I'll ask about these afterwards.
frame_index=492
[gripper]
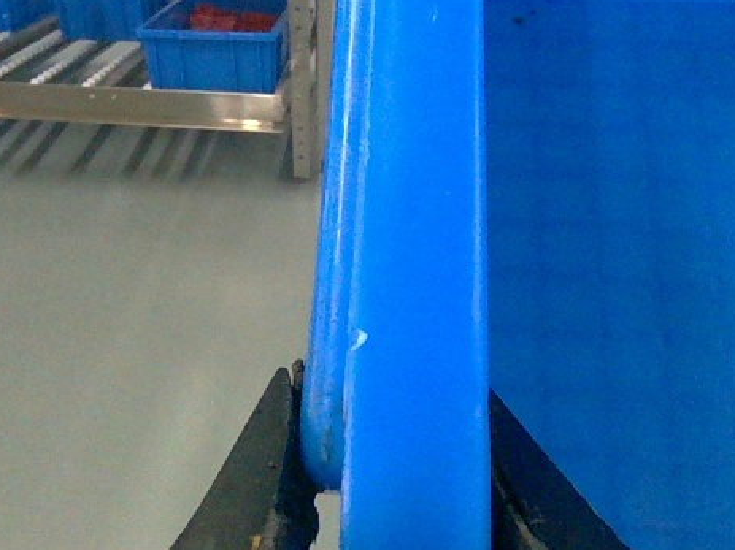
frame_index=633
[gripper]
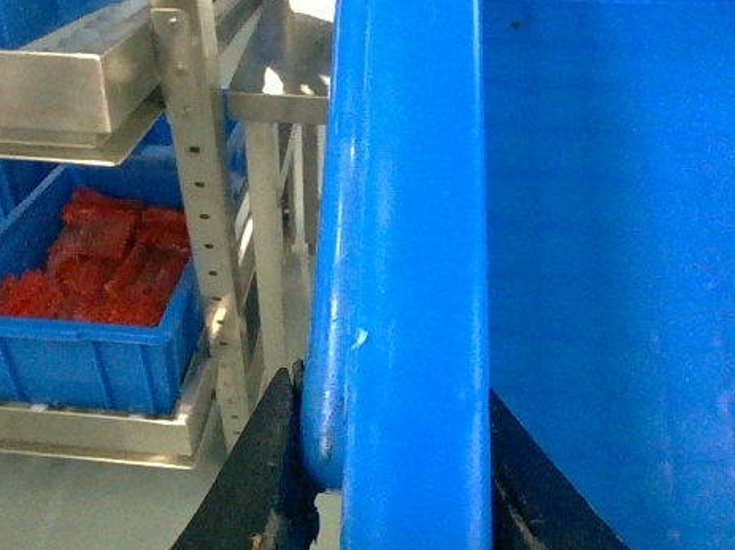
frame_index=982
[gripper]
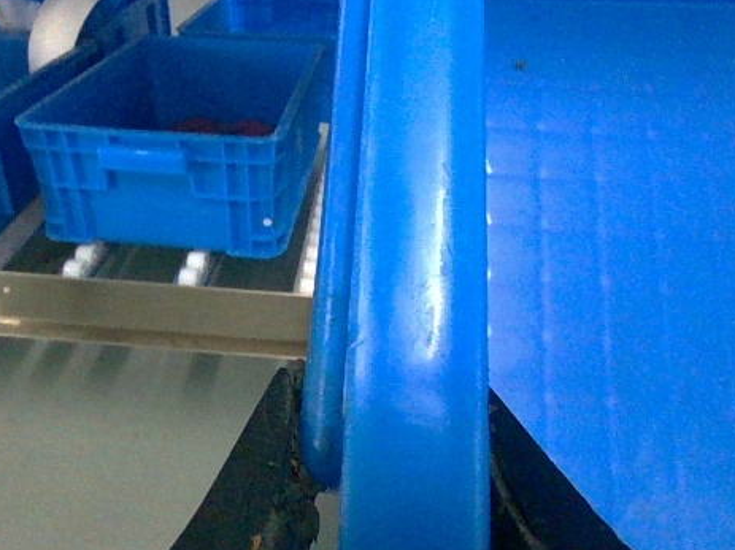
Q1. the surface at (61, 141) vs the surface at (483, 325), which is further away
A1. surface at (61, 141)

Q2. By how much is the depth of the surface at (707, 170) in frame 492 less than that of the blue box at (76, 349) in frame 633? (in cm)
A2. 58.5

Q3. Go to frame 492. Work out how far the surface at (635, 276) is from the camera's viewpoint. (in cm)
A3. 24.5

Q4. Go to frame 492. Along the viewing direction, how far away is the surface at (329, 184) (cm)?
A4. 8.5

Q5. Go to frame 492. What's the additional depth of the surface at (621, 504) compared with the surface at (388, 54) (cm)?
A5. 13.5

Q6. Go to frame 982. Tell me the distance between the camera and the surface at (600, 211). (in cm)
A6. 25.7

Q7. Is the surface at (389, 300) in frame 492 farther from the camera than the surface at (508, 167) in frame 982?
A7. No.

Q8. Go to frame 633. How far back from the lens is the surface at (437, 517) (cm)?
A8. 6.5

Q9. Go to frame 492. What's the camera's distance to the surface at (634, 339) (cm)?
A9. 23.8

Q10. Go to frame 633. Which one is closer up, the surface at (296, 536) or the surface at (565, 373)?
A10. surface at (296, 536)

